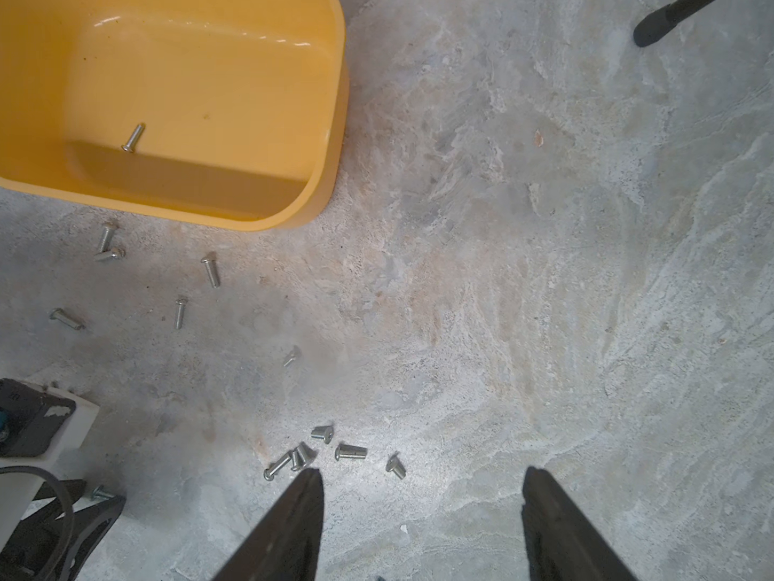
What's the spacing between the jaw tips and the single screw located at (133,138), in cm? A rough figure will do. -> 34
